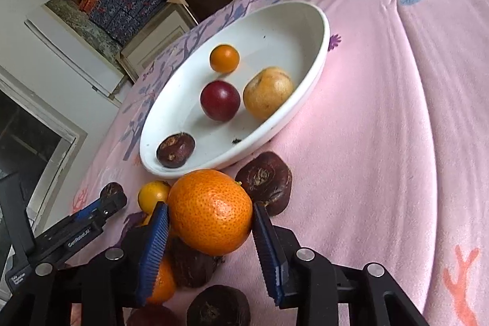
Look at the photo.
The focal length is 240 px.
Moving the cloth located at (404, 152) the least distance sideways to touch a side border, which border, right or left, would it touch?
Right
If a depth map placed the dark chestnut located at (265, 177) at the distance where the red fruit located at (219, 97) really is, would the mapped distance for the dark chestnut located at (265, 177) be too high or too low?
Too high
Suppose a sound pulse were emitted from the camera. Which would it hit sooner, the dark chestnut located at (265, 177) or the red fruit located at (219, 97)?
The dark chestnut
